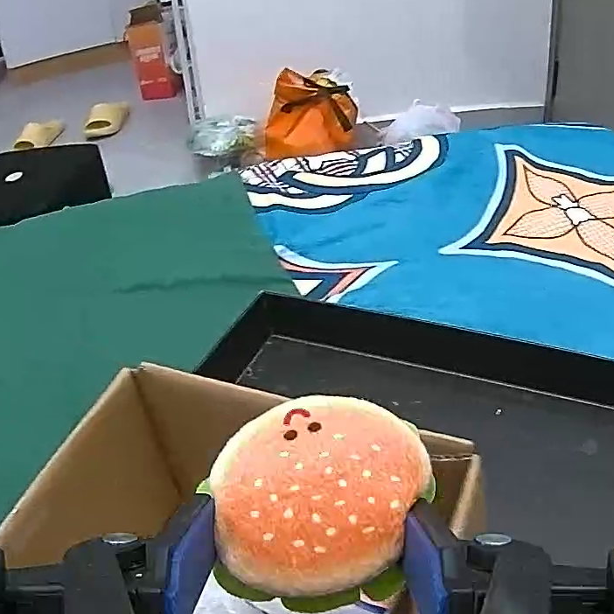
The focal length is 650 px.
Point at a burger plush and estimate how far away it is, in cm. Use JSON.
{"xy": [317, 488], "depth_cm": 12.4}
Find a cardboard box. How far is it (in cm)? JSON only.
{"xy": [156, 78], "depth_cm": 190.2}
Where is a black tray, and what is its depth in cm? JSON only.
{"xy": [598, 453], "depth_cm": 32.1}
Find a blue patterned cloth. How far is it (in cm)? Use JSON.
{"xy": [550, 235], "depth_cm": 47.9}
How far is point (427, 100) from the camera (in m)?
1.497
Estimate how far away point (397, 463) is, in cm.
12.9
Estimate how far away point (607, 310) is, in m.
0.412
